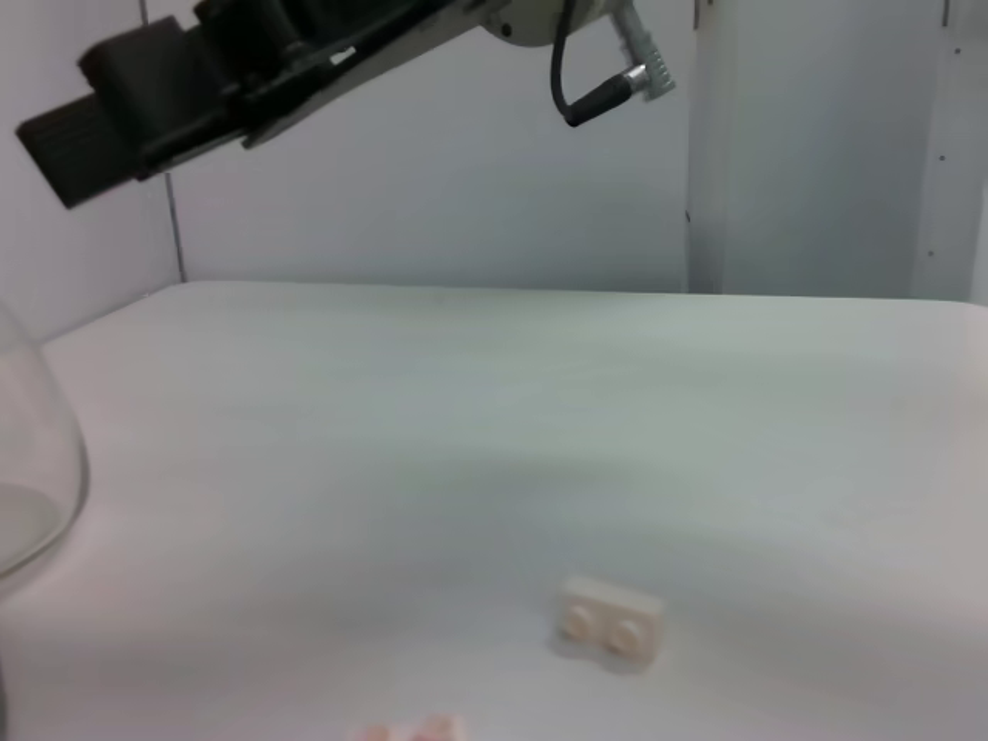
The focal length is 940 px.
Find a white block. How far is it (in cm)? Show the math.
Pixel: (612, 615)
Edge pixels: (558, 604), (661, 633)
Span in the image = sqrt((661 - 558)^2 + (633 - 604)^2) = 107 px
Physical span: about 3.4 cm
Depth = focal length * physical span / span in the image = 940 * 3.4 / 107 = 29.9 cm
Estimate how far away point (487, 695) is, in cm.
26.6
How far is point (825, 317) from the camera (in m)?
0.591
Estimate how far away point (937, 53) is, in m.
0.640
